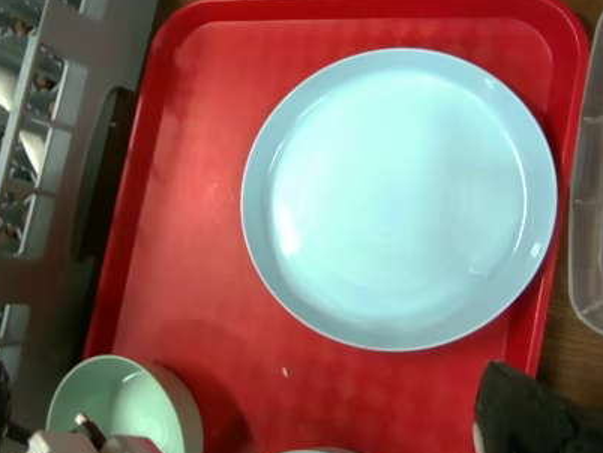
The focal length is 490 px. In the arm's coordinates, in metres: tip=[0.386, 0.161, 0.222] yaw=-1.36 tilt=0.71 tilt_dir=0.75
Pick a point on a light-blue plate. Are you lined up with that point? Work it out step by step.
Light-blue plate: at (399, 191)
Going straight down, the gripper lands at: (392, 318)
Offset right in the picture ≈ 0.008 m
Offset up in the picture ≈ 0.078 m
Picture right, in the arm's axes = (cos(yaw), sin(yaw)) = (cos(-1.36), sin(-1.36)) = (0.209, -0.978)
Picture up, in the arm's axes = (-sin(yaw), cos(yaw)) = (0.978, 0.209)
Move = offset right * picture right + offset up * picture up = 0.008 * (0.209, -0.978) + 0.078 * (0.978, 0.209) = (0.078, 0.008) m
Goal = tip + move = (0.386, 0.161) + (0.078, 0.008) = (0.464, 0.169) m
Length of the move = sqrt(0.078^2 + 0.008^2) = 0.078 m
Lined up (within 0.02 m)? 0.078 >= 0.02, so no
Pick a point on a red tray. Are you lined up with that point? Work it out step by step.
Red tray: at (296, 392)
Going straight down, the gripper lands at: (392, 318)
Offset right in the picture ≈ -0.065 m
Offset up in the picture ≈ -0.050 m
Picture right, in the arm's axes = (cos(yaw), sin(yaw)) = (cos(-1.36), sin(-1.36)) = (0.209, -0.978)
Picture up, in the arm's axes = (-sin(yaw), cos(yaw)) = (0.978, 0.209)
Move = offset right * picture right + offset up * picture up = -0.065 * (0.209, -0.978) + (-0.050) * (0.978, 0.209) = (-0.062, 0.053) m
Goal = tip + move = (0.386, 0.161) + (-0.062, 0.053) = (0.324, 0.214) m
Length of the move = sqrt((-0.062)^2 + 0.053^2) = 0.082 m
Lined up (within 0.02 m)? 0.082 >= 0.02, so no
